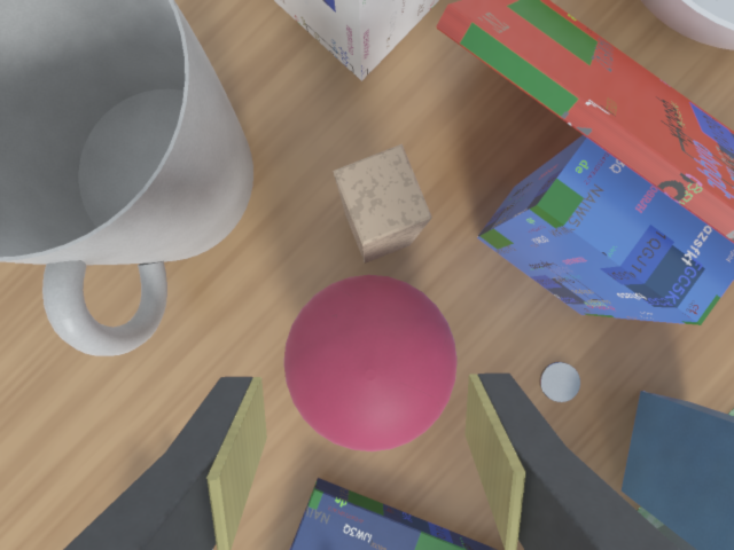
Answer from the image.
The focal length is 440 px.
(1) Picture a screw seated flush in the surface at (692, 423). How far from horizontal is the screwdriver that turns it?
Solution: roughly 0°
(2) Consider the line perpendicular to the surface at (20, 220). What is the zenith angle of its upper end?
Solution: roughly 85°
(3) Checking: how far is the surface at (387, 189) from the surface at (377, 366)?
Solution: roughly 55 mm
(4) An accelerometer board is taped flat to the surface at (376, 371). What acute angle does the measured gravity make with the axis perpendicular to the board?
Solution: roughly 6°
